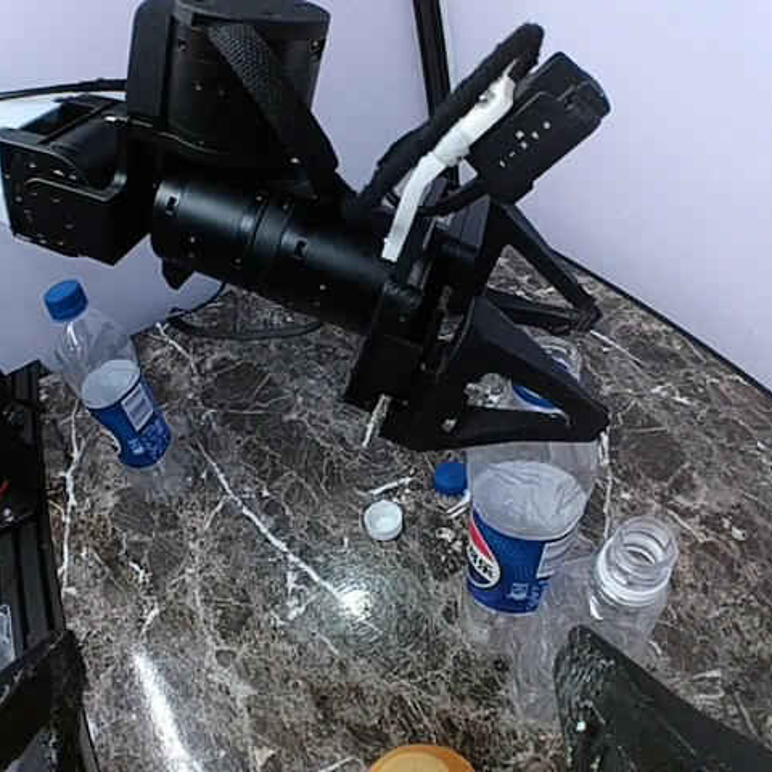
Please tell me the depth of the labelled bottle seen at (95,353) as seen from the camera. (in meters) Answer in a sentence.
From the lens, the labelled bottle seen at (95,353) is about 0.390 m away.
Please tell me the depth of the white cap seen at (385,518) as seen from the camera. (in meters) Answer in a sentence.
From the lens, the white cap seen at (385,518) is about 0.444 m away.
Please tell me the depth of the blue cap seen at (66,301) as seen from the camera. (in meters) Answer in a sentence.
From the lens, the blue cap seen at (66,301) is about 0.363 m away.
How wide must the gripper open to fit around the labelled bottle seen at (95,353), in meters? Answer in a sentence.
The true width of the labelled bottle seen at (95,353) is 0.049 m.
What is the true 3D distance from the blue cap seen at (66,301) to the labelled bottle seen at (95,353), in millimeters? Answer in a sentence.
The direct distance between the blue cap seen at (66,301) and the labelled bottle seen at (95,353) works out to 47 mm.
